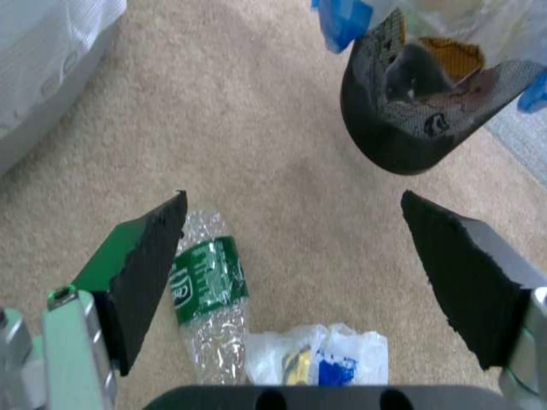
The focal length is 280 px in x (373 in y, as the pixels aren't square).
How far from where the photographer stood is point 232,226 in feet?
1.181

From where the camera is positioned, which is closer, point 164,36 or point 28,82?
point 28,82

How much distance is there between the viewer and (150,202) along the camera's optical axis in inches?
13.02

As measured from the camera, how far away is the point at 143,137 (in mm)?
355

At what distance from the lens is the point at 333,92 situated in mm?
544

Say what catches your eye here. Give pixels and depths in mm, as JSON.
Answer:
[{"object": "bottle", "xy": [211, 290], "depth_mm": 282}]

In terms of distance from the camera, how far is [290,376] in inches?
10.88

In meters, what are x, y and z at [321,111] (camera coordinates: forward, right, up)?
(0.511, 0.087, 0.127)

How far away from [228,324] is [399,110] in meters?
0.278

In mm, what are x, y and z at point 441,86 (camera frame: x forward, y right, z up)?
(307, 186, 98)

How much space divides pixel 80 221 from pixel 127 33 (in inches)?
8.77

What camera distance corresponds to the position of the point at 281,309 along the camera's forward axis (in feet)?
1.160

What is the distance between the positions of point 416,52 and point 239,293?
0.276m

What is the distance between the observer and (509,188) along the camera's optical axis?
2.334 ft

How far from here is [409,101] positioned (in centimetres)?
33.2

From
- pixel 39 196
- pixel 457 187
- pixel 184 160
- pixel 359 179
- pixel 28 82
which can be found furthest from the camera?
pixel 457 187

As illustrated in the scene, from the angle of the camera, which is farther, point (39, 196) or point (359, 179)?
point (359, 179)

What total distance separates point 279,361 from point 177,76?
327 mm
